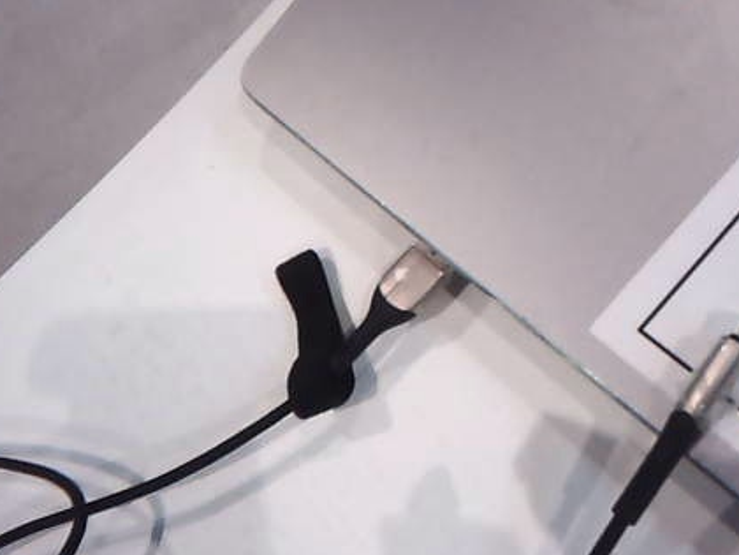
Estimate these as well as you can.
> what depth is the silvery plug near (414, 284) at
Report lengths in cm. Format: JSON
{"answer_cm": 20.6}
> Does the point at (85, 332) appear deeper in the image than the point at (13, 129)? Format: JSON
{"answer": false}
> Tell me how far into the scene the point at (736, 205) sits, measured from the camera. Report lengths in cm. Format: JSON
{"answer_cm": 17.3}
> In this photo, does the point at (108, 548) lie less than 10 cm from the point the shot was taken from? Format: JSON
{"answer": false}
> Does the point at (65, 101) lie farther from the camera than the point at (102, 517)? Format: JSON
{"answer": true}
> How far into the scene is the point at (342, 288), counting from the camera in cm? Format: JSON
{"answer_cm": 23.0}
> Checking: how far is the point at (342, 288) from the silvery plug near (414, 284) in cm? Format: JSON
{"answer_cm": 3.1}
